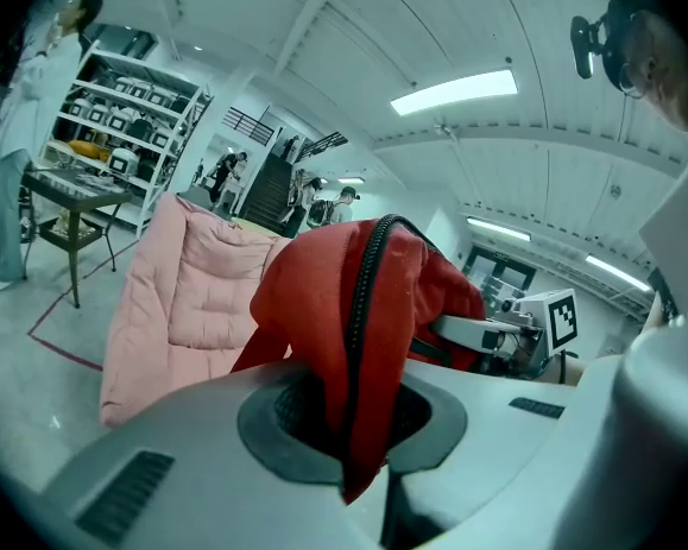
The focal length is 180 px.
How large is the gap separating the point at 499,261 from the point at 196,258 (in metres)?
6.05

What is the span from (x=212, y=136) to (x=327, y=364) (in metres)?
3.04

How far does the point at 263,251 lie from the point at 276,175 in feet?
17.44

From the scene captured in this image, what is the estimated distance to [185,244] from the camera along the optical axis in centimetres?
54.0

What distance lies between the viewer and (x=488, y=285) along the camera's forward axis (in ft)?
13.91

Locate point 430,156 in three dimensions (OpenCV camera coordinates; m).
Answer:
(1.452, -1.966, 2.469)

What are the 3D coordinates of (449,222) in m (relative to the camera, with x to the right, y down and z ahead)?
(2.321, -1.128, 3.510)

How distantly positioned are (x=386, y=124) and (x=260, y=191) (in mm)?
3727

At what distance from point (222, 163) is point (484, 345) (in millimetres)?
5481

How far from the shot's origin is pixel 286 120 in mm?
4856

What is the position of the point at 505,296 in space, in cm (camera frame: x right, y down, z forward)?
(431.9, 62.3, 386.3)

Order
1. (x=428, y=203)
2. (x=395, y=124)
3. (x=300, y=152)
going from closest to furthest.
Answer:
(x=395, y=124) → (x=428, y=203) → (x=300, y=152)

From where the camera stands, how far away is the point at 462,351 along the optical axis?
18.5 centimetres

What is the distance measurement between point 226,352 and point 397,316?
30.51 inches

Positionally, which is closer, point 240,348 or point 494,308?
point 240,348

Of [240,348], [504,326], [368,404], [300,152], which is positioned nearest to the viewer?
[368,404]

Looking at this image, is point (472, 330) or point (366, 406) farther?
point (472, 330)

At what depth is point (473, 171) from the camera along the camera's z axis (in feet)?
7.30

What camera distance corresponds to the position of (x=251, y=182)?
377.8cm

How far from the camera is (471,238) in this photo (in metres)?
4.40

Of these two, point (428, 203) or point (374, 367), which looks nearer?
point (374, 367)

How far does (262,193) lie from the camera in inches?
176.46

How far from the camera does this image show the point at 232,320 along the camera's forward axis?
664mm
